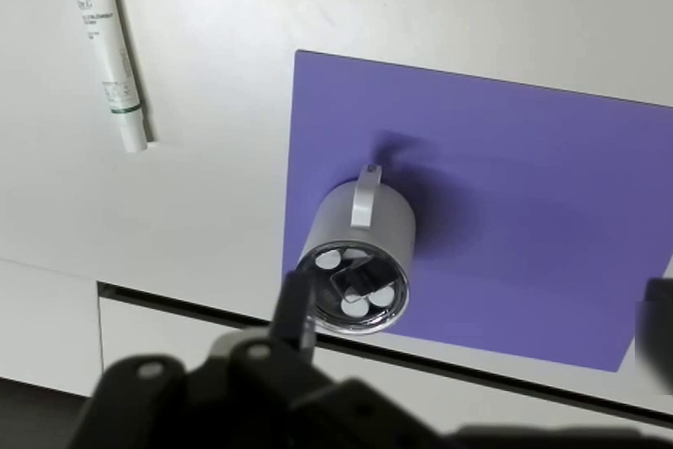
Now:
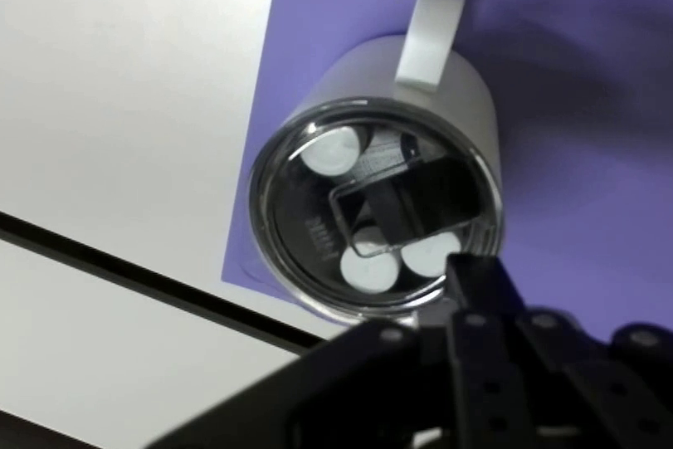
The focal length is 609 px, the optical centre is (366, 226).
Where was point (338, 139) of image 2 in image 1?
[330, 254]
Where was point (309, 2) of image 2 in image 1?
[307, 168]
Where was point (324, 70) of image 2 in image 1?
[320, 198]
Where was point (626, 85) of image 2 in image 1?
[478, 188]
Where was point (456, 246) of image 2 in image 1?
[393, 293]
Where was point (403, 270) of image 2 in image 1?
[371, 305]
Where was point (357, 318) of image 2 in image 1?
[352, 330]
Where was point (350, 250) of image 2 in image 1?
[344, 300]
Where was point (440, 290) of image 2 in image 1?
[388, 312]
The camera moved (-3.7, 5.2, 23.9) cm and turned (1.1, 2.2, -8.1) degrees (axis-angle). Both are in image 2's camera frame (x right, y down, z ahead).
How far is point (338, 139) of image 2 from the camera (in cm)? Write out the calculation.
Match in image 1: (330, 254)
Lens distortion: small
With the camera's turn undone = (330, 254) rotated by (-1.1, -2.2, 8.1) degrees = (302, 259)
Disparity in y = 259 - 139 = 120 px
Pixels from centre = 259 - 226 = 33 px
Depth = (focal length × move down - pixels from centre × move ahead) / disparity = (609 × 5.2 - 33 × 23.9) / 120 = (3166.8 - 788.7) / 120 = 2378.1 / 120 = 19.8 cm
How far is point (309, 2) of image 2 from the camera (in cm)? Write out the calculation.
Match in image 1: (307, 168)
Lens distortion: small
With the camera's turn undone = (307, 168) rotated by (-1.1, -2.2, 8.1) degrees = (291, 170)
Disparity in y = 170 - 2 = 168 px
Pixels from centre = 170 - 226 = -56 px
Depth = (focal length × move down - pixels from centre × move ahead) / disparity = (609 × 5.2 - (-56) × 23.9) / 168 = (3166.8 - (-1338.4)) / 168 = 4505.2 / 168 = 26.8 cm
